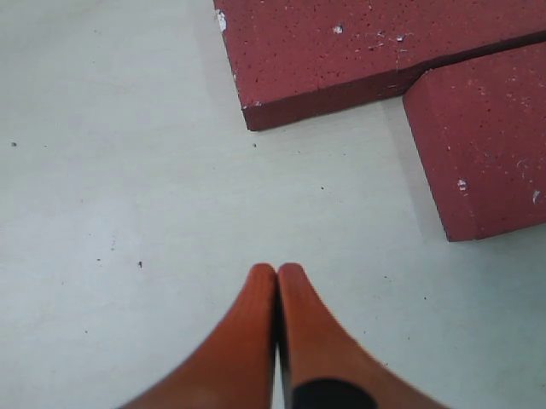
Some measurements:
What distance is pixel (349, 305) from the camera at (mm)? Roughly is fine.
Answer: 310 mm
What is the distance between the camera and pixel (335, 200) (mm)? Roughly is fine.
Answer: 323 mm
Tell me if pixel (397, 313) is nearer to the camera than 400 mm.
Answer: Yes
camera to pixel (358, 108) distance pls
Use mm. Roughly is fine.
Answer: 336 mm
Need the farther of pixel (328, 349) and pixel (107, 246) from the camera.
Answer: Pixel (107, 246)
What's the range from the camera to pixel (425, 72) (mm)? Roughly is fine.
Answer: 294 mm
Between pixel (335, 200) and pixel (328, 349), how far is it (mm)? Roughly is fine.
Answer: 252 mm
